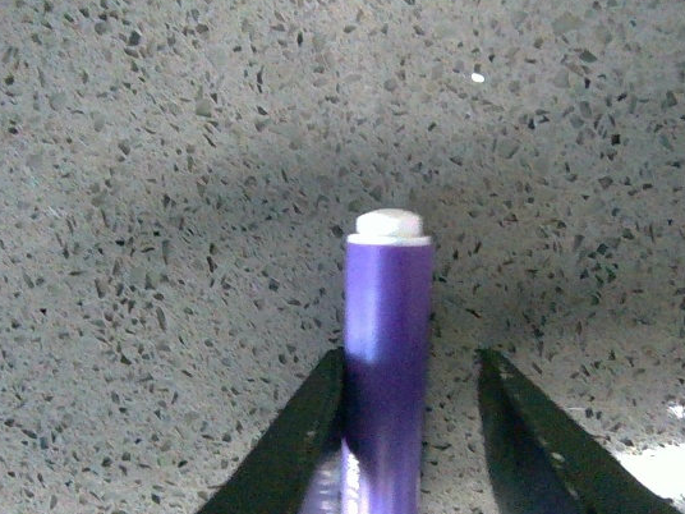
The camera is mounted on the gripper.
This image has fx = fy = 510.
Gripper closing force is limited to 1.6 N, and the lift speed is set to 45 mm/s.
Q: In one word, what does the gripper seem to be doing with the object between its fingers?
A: Grasping
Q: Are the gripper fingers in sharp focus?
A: No, the dark gripper fingers look blurry.
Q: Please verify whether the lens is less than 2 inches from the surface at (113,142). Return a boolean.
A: False
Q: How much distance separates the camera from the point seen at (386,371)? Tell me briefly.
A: It's roughly 3.5 inches from the lens.
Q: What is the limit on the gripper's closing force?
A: The closing force is limited to 1.6 N.
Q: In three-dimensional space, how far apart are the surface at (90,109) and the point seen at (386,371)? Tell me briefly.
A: My estimate is 3.1 inches.
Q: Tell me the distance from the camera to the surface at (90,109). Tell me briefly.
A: About 4.1 inches from the camera.
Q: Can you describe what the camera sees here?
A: A purple cylindrical object with a white end, possibly a marker or pen, lies on a grey speckled surface. Two dark, blurry gripper fingers are on either side of its lower part. There is a bright patch near the lower right corner.
